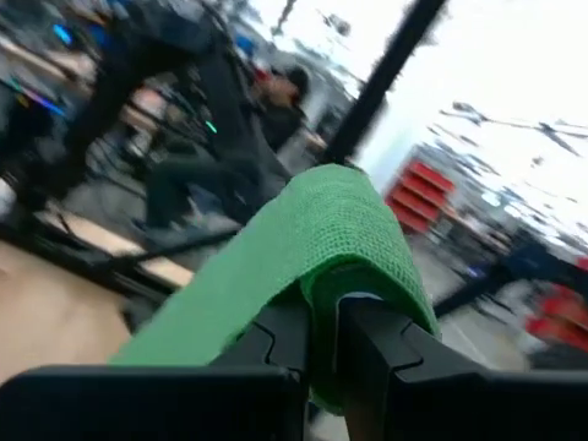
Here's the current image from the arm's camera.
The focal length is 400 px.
Checking: how far is the spot at pixel 143,164 from my camera right now in feet? Round it. Spell it out.
Ten feet
What distance separates the spot at pixel 485,286 from the camera in feet? Round it. Spell it out.
Two feet
Guess how far the spot at pixel 374,153 is from the lens. (in feet) Round it. Spell it out.
Sixteen feet
Tell me the distance between the camera and the spot at pixel 203,239. (in feet) Round it. Spell it out.
Two feet
I'm trying to tell which is farther from the camera, the spot at pixel 116,154 or the spot at pixel 128,76.
The spot at pixel 116,154
How far back from the lens is the spot at pixel 341,66 in feet? Round it. Spell it out.
Fourteen feet
